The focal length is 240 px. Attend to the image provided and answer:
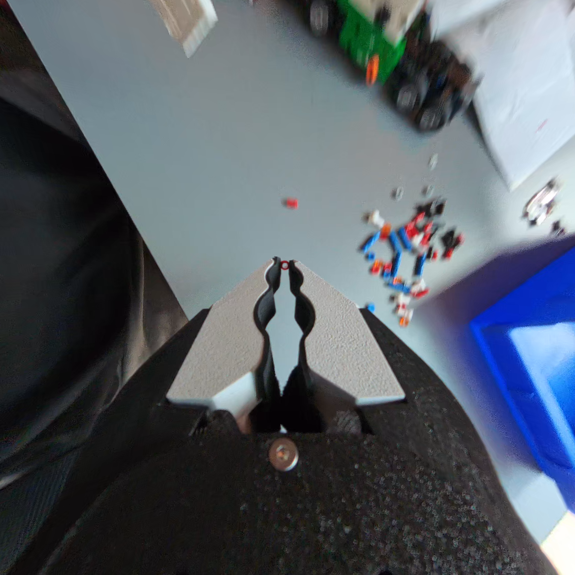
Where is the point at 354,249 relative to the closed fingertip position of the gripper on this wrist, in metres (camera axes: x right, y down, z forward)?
(0.066, -0.022, 0.082)

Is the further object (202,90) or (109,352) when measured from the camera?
(109,352)

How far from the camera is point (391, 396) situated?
0.064m

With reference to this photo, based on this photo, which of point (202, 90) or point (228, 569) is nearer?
point (228, 569)

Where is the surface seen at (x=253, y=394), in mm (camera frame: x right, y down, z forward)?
(-10, 31, 70)

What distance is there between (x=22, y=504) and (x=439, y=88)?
519mm

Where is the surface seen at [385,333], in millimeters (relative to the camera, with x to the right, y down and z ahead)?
(34, 16, 84)

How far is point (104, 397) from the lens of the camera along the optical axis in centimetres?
28.2

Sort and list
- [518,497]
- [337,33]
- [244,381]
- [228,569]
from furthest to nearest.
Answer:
[518,497] → [337,33] → [244,381] → [228,569]

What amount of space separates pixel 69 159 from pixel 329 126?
11.17 inches

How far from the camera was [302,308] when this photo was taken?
0.103 m

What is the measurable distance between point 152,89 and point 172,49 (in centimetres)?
4.1

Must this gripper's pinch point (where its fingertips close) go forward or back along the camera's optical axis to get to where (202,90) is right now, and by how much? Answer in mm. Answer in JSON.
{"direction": "forward", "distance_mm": 60}

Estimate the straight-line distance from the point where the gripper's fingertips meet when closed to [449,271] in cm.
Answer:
20.3

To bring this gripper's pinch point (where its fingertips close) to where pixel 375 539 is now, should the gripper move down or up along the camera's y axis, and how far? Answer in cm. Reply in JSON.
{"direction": "down", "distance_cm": 5.6}

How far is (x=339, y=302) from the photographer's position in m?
0.099

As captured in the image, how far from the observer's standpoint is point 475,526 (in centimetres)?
4.0

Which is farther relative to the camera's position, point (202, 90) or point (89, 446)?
point (202, 90)

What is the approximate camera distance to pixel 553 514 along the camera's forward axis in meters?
0.260

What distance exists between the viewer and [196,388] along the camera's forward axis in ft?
0.218

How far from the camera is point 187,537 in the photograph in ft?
0.130

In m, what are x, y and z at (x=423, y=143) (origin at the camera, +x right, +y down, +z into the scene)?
(0.147, -0.157, 0.261)

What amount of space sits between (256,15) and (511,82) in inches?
11.37

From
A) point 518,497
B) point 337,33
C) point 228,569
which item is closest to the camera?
point 228,569

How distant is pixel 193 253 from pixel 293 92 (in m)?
0.181

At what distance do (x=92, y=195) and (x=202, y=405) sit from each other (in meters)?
0.307

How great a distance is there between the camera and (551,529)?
25.8cm
